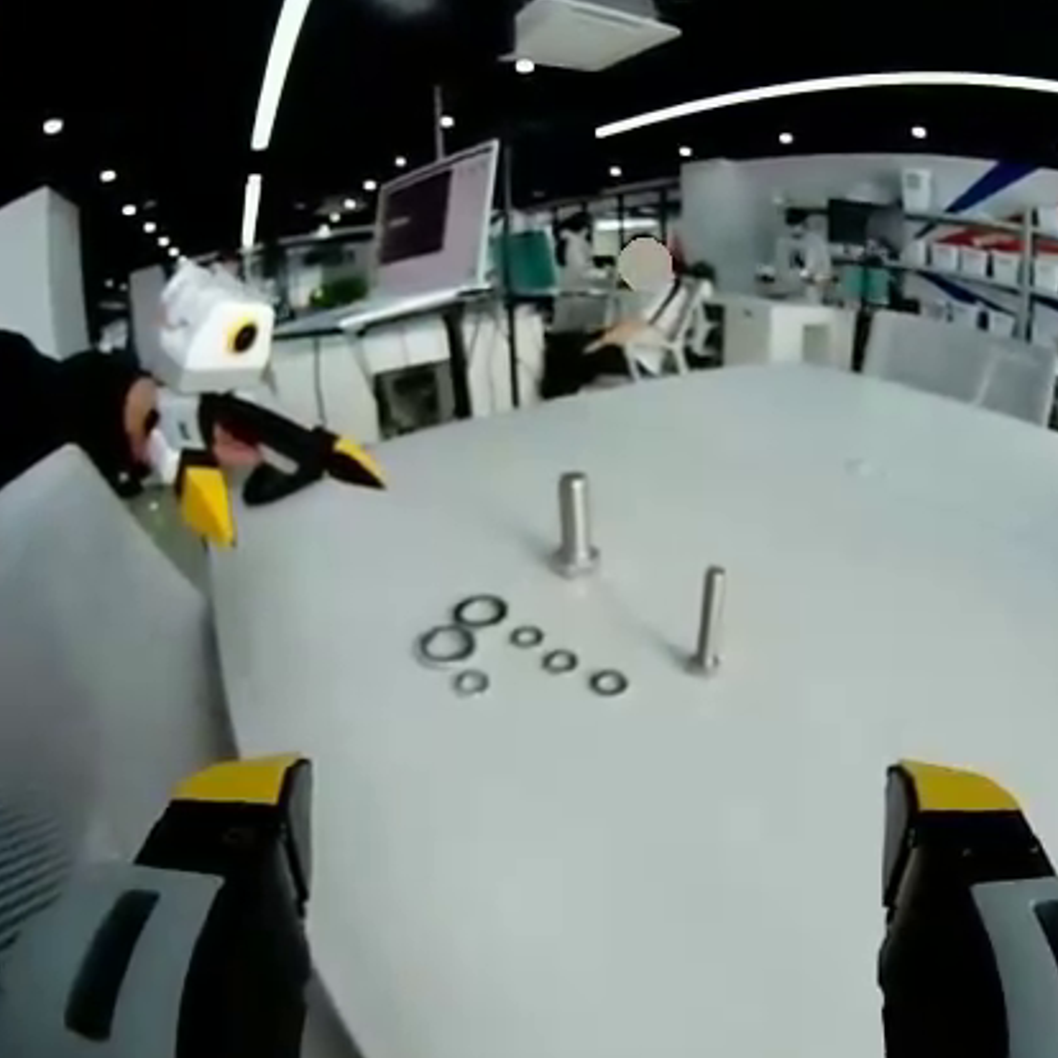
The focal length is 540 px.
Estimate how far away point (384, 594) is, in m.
0.346
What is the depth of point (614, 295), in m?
2.607
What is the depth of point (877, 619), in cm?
29.6
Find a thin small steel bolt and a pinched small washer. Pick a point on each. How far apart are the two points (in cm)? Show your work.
Thin small steel bolt: at (581, 553), depth ≈ 35.7 cm
Pinched small washer: at (484, 609), depth ≈ 32.8 cm
Offset across the image ≈ 6.9 cm
Depth offset = 35.7 - 32.8 = 2.9 cm
Straight-line distance = √(offset across the image² + depth offset²) = √(6.9² + 2.9²) = 7.5 cm
